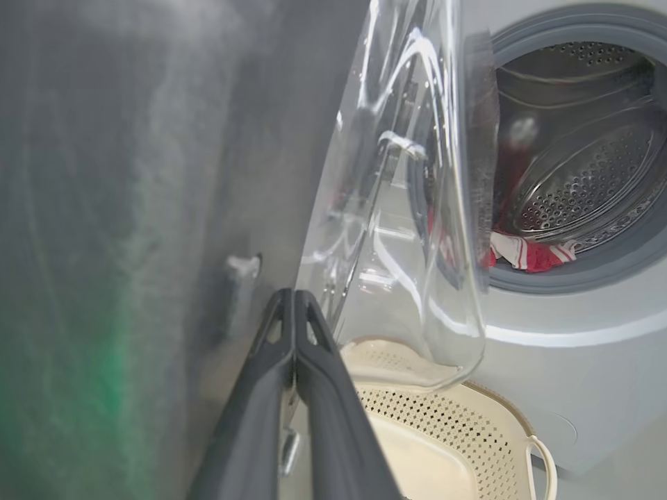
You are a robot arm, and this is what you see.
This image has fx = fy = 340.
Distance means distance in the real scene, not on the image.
**Give me the direct distance from point x=585, y=369 to point x=413, y=458. Reply in plain English.**
Point x=585, y=369 and point x=413, y=458 are 29.7 centimeters apart.

**Say the depth of point x=413, y=458. Reply in plain English.**
The camera is separated from point x=413, y=458 by 56.7 centimeters.

**Say the depth of point x=522, y=32. Reply in plain English.**
The distance between the lens and point x=522, y=32 is 38.5 centimeters.

**How far off is point x=585, y=369 from whoever took this picture? Reply in plain English.**
In camera coordinates, point x=585, y=369 has a depth of 49.4 centimeters.

**Find the distance between point x=594, y=315 and the camera. Reply in plain English.**
The camera is separated from point x=594, y=315 by 47.7 centimeters.

**Guess how far point x=529, y=297 is from the lens. Reply in plain English.**
Seen from the camera, point x=529, y=297 lies at a depth of 50.1 centimeters.

**How far is point x=615, y=258 from where the picture was taken? Reply in plain English.**
In camera coordinates, point x=615, y=258 has a depth of 44.4 centimeters.

